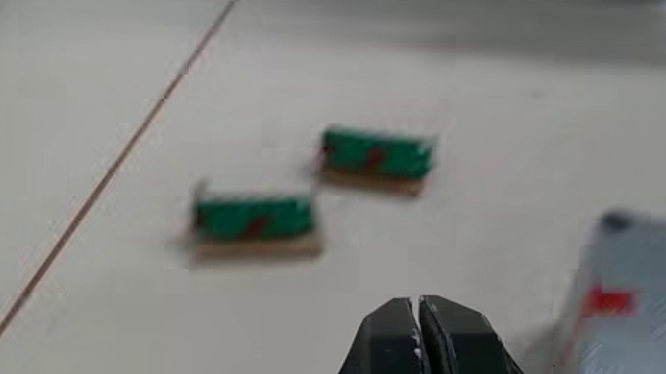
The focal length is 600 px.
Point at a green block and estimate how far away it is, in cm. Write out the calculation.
Position in the image: (356, 151)
Endpoints: (323, 146), (431, 160)
Apparent size = sqrt((431 - 323)^2 + (160 - 146)^2) = 109 px
Real size ≈ 4.5 cm
Distance = focal length * real size / apparent size = 600 * 4.5 / 109 = 24.8 cm
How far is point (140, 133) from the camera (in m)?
0.279
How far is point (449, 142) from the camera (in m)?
0.269
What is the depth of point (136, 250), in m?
0.233
